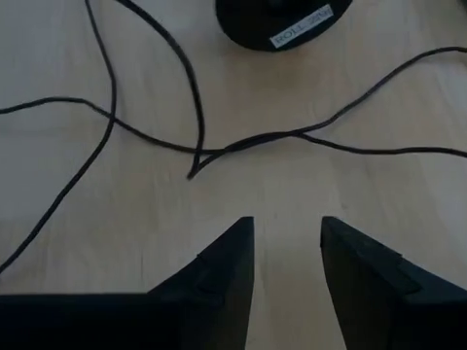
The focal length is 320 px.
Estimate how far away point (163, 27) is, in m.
0.181
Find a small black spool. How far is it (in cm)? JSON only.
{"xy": [271, 25], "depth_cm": 15.1}
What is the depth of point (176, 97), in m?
0.167
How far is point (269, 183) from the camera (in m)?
0.153
